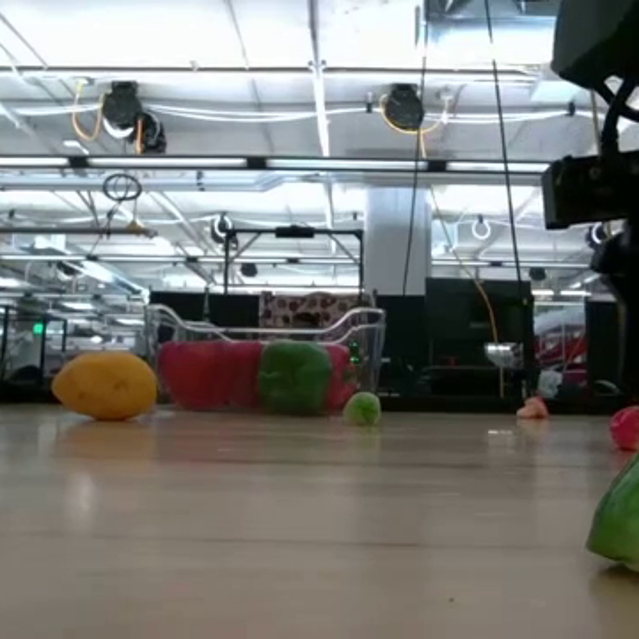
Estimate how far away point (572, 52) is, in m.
0.27
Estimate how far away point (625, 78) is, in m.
0.28
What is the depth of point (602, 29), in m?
0.25
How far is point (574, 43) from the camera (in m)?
0.27
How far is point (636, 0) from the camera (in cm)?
24.6
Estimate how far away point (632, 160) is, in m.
0.27
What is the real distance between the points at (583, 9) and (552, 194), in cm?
8.5
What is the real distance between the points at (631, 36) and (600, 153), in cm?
5.0
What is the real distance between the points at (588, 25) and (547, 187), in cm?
7.8
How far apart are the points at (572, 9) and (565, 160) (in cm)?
7.1
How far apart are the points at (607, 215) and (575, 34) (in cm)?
9.6
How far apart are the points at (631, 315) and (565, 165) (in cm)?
11.1
